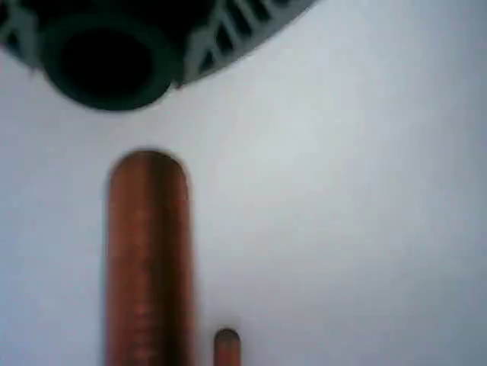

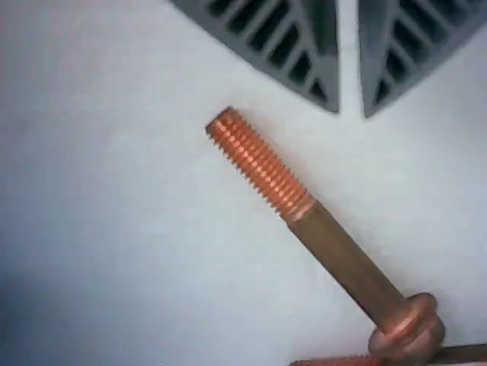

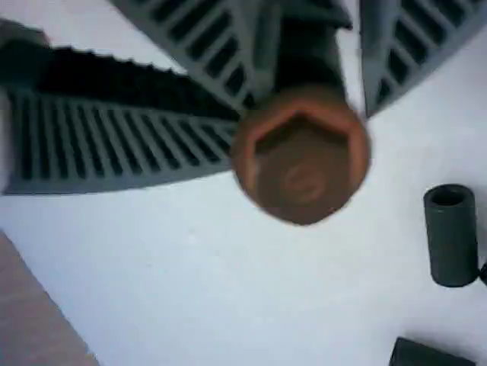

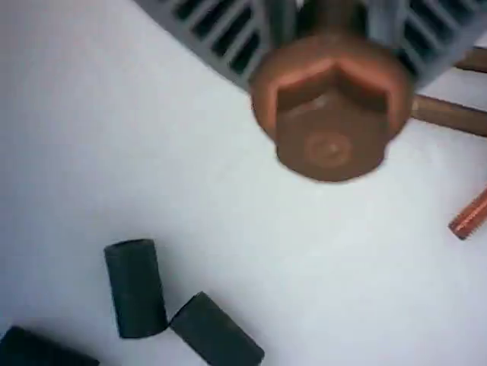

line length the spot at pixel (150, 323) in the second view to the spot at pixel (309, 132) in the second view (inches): 5.4
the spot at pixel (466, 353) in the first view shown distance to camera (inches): 8.0
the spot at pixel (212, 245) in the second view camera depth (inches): 7.4
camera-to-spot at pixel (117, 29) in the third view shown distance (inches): 11.9
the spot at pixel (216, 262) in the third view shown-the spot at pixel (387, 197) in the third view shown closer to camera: spot at pixel (216, 262) in the third view shown
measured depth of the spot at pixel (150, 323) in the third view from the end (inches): 7.0
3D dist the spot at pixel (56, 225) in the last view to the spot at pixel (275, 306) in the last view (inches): 7.4
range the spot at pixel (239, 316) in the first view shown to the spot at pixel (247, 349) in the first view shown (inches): 0.8
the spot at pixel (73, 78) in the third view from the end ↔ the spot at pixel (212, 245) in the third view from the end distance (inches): 4.9
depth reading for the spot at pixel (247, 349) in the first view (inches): 8.1
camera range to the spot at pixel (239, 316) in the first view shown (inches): 8.5
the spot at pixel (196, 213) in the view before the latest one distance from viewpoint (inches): 10.1
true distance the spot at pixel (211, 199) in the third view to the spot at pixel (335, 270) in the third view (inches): 4.6
